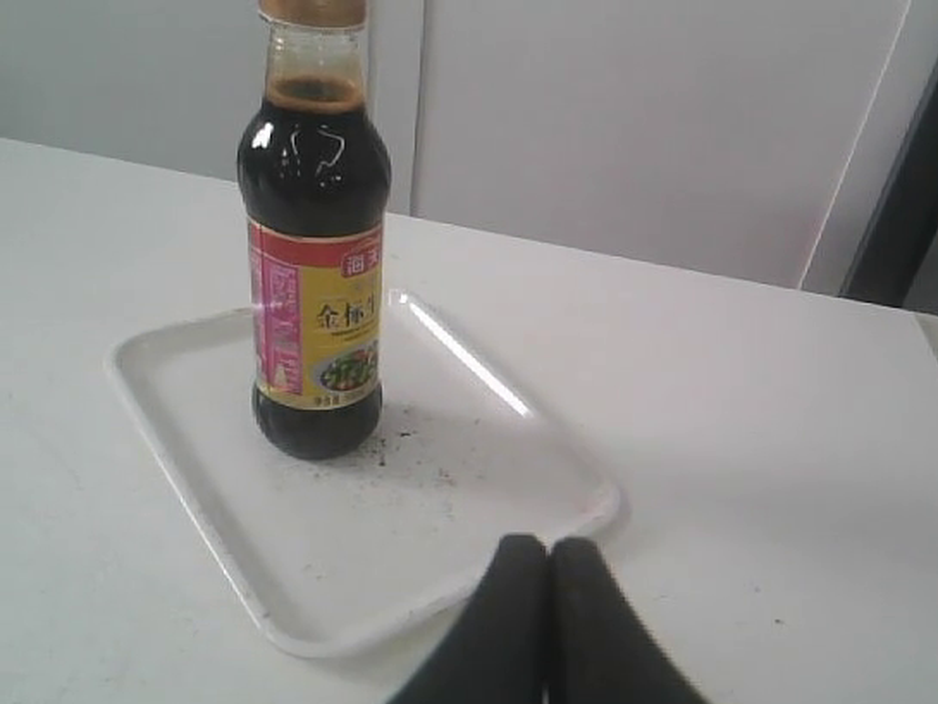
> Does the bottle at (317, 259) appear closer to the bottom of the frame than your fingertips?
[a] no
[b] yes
a
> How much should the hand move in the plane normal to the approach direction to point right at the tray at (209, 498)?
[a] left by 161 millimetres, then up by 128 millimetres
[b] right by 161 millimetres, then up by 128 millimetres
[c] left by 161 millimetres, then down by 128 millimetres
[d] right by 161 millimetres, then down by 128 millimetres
c
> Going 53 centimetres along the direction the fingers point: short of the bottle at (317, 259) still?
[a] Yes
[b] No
b
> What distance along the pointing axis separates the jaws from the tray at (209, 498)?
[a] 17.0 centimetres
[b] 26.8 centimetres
b
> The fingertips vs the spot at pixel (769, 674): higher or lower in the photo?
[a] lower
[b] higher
b
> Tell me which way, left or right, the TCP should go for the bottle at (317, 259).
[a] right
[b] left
b
